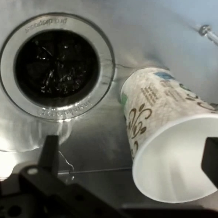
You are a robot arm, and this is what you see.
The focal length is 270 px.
Tell me how wide the disposal drain at [57, 68] is. Reply in plain English.
Answer:
It's about 11.6cm across.
what's the real distance the disposal drain at [57, 68] to the patterned paper cup at [165, 107]
Reply in plain English.
Answer:
Straight line: 13.2cm.
Please tell me the depth of the patterned paper cup at [165, 107] as seen from the camera. Reply in plain English.
Answer:
Around 20.3cm.
